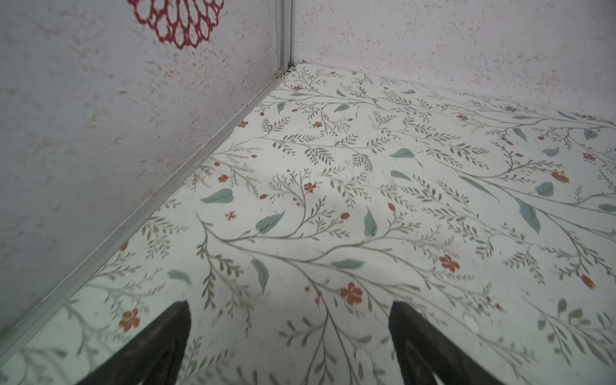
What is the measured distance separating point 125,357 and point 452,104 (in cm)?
46.2

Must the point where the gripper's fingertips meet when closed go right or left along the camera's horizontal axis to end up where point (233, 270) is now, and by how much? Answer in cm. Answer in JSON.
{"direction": "left", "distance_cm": 4.5}

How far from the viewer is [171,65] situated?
0.855 ft

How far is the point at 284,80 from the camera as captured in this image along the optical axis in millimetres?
398

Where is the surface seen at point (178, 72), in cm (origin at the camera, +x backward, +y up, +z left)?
(-27.2, 13.9, 14.0)

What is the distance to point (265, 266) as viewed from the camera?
179 mm

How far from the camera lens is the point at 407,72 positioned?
430 millimetres

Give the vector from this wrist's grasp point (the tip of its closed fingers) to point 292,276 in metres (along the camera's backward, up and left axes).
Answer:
(-0.080, -0.014, -0.003)

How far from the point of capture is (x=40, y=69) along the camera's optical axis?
0.536 feet

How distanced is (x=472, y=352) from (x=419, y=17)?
458 mm

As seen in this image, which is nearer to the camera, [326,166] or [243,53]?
[326,166]

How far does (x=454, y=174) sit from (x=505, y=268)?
0.345 ft

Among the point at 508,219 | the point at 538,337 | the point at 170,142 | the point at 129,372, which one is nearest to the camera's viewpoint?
the point at 129,372

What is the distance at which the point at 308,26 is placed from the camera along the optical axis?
17.64 inches

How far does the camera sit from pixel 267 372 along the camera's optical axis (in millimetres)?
136

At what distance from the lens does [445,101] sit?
1.173 ft

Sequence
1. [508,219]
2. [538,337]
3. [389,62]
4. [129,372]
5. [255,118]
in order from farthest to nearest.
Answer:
[389,62] → [255,118] → [508,219] → [538,337] → [129,372]

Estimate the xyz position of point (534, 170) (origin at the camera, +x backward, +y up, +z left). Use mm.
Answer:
(-257, 23, -292)

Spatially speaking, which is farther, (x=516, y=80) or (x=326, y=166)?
(x=516, y=80)

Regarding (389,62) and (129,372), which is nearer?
(129,372)

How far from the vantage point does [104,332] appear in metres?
0.147

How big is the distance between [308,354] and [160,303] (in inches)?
4.40

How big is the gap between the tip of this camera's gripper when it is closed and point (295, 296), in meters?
0.075

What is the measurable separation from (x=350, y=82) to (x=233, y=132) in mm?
242

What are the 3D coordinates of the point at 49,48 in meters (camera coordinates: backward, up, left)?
(-0.164, 0.103, 0.183)

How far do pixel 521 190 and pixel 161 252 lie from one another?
1.215ft

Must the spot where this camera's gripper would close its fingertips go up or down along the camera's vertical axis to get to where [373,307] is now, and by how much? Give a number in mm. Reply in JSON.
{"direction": "down", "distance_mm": 31}
